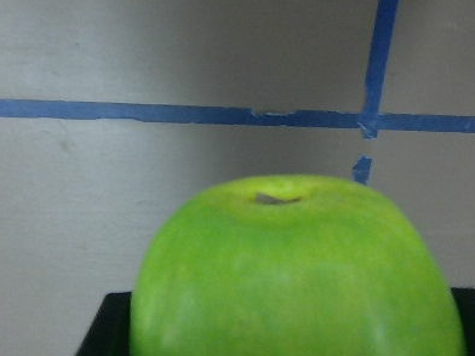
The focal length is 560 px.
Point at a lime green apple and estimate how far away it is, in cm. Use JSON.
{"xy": [282, 283], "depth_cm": 13.2}
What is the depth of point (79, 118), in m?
0.29
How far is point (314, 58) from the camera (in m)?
0.28
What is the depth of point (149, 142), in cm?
29.7
